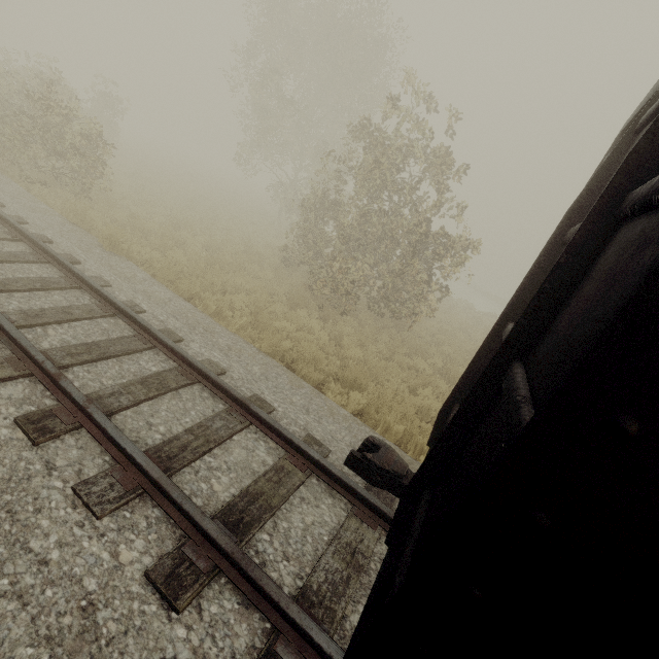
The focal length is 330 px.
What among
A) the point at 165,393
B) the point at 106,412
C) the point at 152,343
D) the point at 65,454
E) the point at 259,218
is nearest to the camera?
the point at 65,454

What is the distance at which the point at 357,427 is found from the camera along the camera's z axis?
5.70 meters

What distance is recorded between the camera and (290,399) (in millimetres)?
5664

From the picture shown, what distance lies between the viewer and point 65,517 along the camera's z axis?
8.94ft

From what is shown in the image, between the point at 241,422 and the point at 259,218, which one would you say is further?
the point at 259,218

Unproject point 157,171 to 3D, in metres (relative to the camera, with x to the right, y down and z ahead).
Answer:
(-12.22, -11.20, 23.34)

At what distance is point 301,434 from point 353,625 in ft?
7.39

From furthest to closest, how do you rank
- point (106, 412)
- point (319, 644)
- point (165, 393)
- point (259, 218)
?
point (259, 218)
point (165, 393)
point (106, 412)
point (319, 644)

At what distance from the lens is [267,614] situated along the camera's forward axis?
261cm

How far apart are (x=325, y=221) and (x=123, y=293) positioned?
8.92 m

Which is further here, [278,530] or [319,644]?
[278,530]

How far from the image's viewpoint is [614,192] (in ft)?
4.66

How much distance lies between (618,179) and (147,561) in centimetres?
391

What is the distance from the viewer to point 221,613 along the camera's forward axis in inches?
101

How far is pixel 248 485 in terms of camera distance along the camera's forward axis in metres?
3.60

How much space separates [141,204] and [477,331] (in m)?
17.6

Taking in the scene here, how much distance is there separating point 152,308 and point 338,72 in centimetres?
2049

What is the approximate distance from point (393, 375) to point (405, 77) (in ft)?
26.7

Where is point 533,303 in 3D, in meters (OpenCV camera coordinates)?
(1.00, -0.13, 1.62)

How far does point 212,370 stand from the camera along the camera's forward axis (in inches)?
204

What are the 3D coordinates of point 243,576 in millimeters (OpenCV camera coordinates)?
(-719, 2061, 2754)

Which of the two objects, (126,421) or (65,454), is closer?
(65,454)

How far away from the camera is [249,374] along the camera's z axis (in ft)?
19.0
